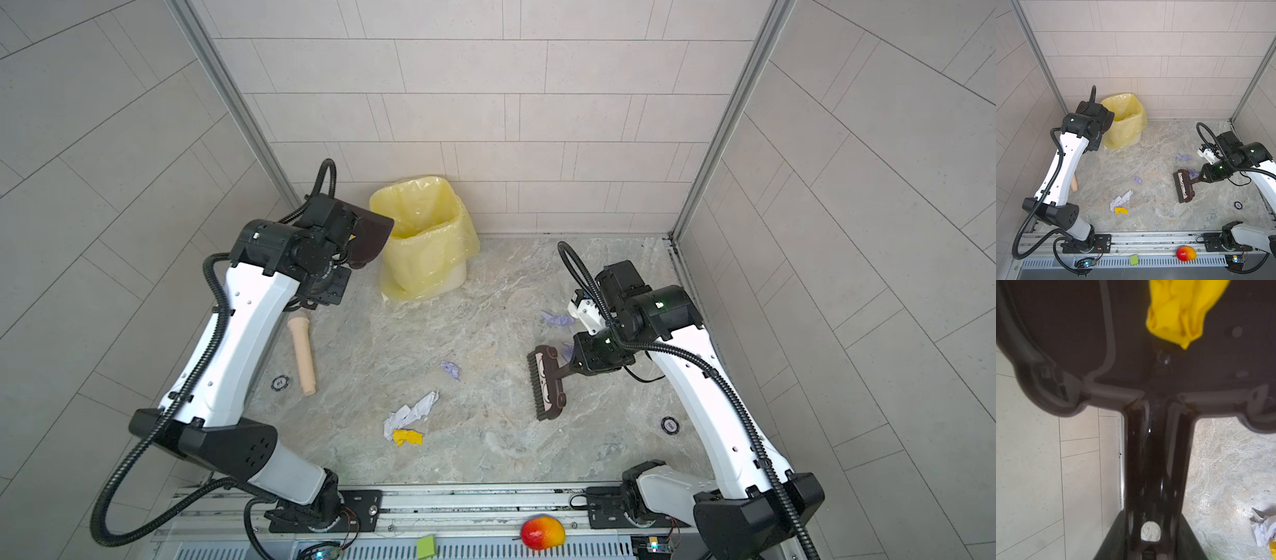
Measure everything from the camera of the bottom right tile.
- camera-nearest of the point at 1205,491 and the point at 1268,435: The point at 1268,435.
- the point at 1230,443 depth value: 32.8 cm.
- camera range to the point at 1234,476: 32.2 cm.
- the point at 1248,435 depth: 30.9 cm.
- the point at 1261,495 observed depth: 29.4 cm.
- the point at 1206,541 distance to camera: 35.0 cm.
